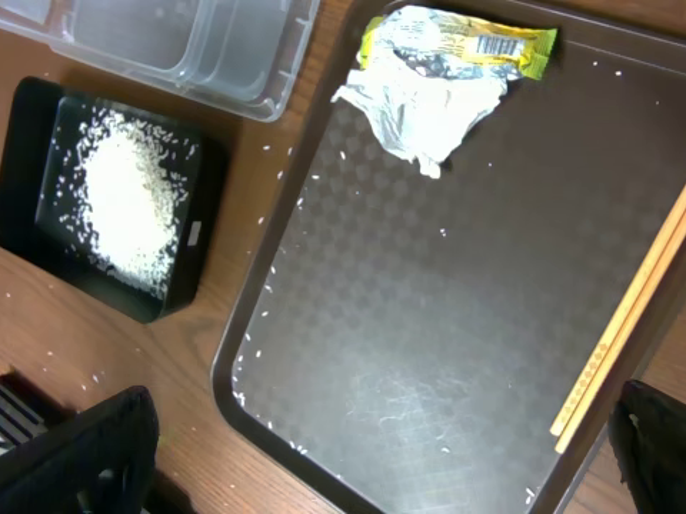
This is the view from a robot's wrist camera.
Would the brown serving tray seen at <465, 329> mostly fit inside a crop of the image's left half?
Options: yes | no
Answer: no
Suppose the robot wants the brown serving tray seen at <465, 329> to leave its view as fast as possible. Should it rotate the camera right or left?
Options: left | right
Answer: left
